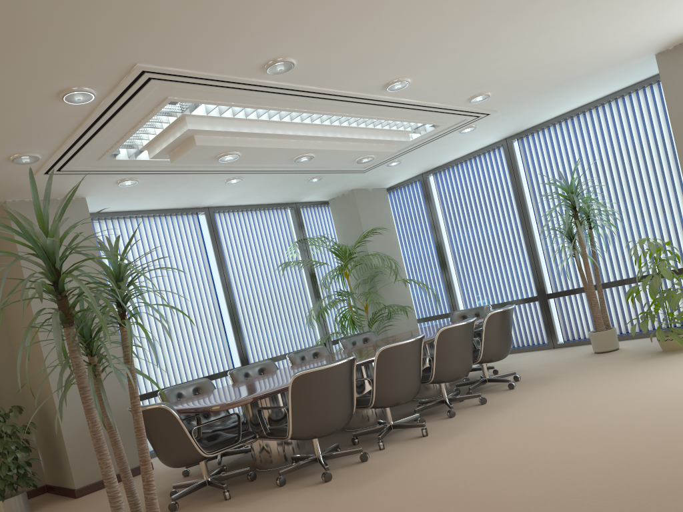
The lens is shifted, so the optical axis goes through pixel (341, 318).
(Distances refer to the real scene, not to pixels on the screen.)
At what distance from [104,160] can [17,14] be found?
242 cm

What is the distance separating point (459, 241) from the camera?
9.26 m

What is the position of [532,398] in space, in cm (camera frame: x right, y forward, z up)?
(180, 554, -75)

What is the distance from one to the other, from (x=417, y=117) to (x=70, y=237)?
389 centimetres

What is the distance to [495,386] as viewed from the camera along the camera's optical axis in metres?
6.56

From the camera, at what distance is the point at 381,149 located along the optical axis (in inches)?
261

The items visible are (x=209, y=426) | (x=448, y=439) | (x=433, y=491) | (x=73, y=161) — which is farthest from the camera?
(x=209, y=426)

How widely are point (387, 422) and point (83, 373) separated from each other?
3.29 metres

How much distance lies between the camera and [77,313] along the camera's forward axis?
243cm

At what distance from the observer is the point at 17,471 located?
559 centimetres

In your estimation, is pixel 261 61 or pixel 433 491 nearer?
pixel 433 491

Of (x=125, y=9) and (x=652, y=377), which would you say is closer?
(x=125, y=9)

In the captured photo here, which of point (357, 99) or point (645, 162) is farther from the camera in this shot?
point (645, 162)

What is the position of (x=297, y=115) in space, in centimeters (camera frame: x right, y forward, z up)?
(-40, 541, 187)

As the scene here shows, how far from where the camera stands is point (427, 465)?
13.8 ft

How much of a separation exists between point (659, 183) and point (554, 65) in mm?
2467

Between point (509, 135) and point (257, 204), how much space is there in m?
3.71

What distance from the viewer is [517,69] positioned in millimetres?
5522

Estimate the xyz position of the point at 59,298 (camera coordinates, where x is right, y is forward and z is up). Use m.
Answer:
(-1.15, 2.39, 0.08)

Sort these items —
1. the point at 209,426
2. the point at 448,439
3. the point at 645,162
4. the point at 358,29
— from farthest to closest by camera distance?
the point at 645,162 → the point at 209,426 → the point at 448,439 → the point at 358,29

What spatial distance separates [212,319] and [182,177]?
7.48 feet

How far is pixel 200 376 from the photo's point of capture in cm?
782

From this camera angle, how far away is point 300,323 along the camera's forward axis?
29.9 feet
